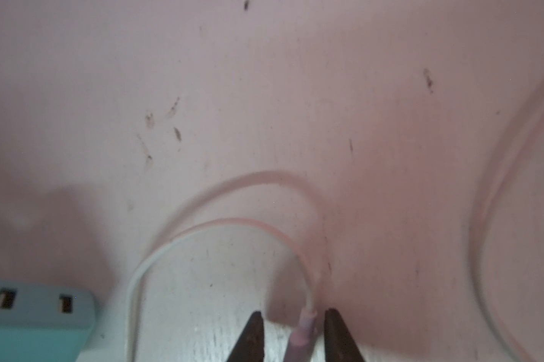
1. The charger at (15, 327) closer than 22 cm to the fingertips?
yep
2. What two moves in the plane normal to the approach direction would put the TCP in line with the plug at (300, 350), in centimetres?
right by 0.1 / down by 0.7
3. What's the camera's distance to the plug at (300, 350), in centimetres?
9.4
